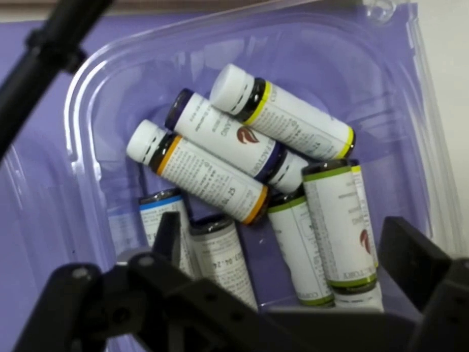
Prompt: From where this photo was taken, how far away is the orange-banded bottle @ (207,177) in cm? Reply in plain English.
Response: It's about 18.6 cm away.

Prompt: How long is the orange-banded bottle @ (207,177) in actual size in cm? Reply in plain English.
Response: close to 7.7 cm

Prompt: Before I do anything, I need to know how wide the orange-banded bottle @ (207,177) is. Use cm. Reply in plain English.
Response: Roughly 2.2 cm.

